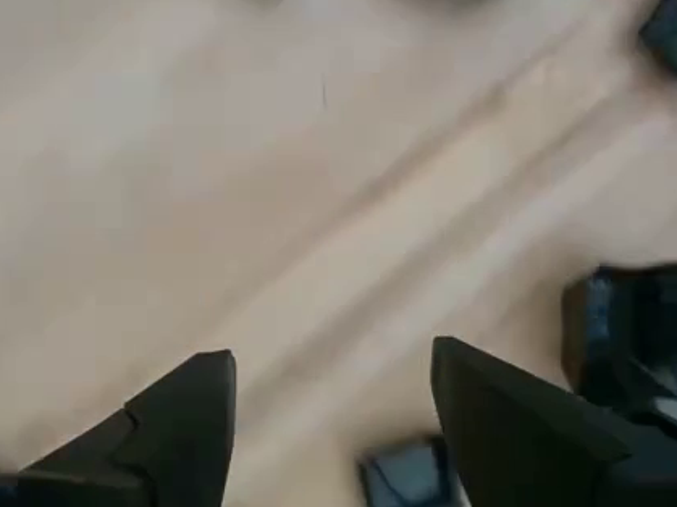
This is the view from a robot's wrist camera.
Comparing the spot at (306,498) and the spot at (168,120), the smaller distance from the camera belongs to the spot at (168,120).
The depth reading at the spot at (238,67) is 255 mm.
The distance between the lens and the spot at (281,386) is 289 mm.
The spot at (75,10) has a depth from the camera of 227 mm.
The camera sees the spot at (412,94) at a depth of 287 mm.
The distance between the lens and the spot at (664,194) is 354 mm.
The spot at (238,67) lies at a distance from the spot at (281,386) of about 170 mm.
